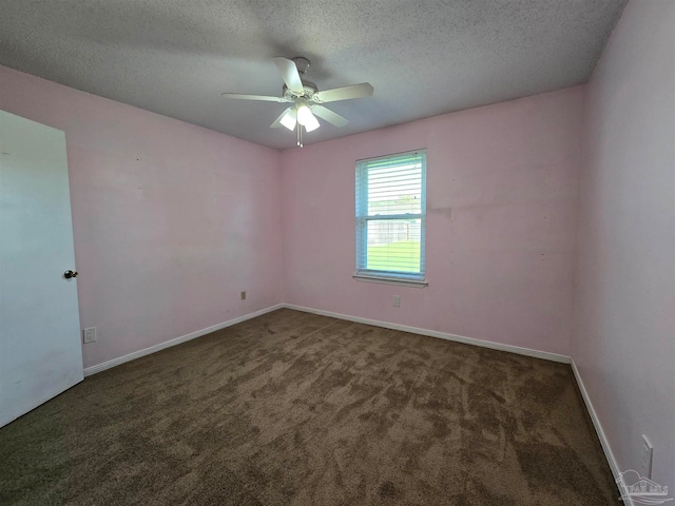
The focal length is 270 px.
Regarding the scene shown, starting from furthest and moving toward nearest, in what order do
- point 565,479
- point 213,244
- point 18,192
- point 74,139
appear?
point 213,244 > point 74,139 > point 18,192 > point 565,479

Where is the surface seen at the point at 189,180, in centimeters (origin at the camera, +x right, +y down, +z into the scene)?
(-169, -82, 305)

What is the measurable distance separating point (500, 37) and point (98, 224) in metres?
3.41

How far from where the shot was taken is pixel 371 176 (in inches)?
135

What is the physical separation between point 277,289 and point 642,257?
12.7ft

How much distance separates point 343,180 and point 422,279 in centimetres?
165

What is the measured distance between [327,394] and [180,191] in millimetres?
2607

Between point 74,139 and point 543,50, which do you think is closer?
point 543,50

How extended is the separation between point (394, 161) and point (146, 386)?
3307 millimetres

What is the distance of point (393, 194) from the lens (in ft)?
10.7

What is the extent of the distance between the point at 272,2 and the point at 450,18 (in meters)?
0.99

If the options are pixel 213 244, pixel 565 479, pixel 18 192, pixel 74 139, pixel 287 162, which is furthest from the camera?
pixel 287 162

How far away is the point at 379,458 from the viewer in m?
1.46

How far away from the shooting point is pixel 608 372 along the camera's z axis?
1500 millimetres

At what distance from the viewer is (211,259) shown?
10.9 feet

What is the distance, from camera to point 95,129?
2.35 meters

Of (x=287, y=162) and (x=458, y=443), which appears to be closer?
(x=458, y=443)

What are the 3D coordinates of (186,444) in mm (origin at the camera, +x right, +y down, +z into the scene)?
(-886, 1120, 1564)

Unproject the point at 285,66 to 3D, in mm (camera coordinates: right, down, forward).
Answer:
(-297, -1059, 1521)

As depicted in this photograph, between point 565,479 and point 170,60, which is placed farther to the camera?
point 170,60

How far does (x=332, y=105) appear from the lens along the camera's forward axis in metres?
2.61

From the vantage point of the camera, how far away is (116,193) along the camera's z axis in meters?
2.50

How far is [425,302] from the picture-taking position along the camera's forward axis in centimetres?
311
